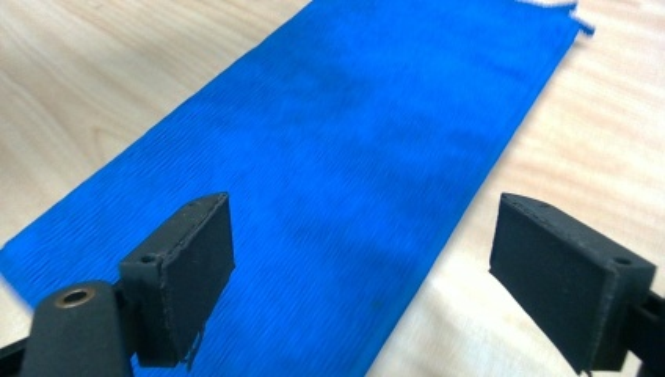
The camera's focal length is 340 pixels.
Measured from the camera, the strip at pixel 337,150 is 17 cm away.
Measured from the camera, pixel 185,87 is 21 cm away.
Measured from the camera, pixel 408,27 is 22 cm away.
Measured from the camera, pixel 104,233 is 16 cm away.
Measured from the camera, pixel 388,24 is 23 cm away.
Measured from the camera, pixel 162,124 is 19 cm away.
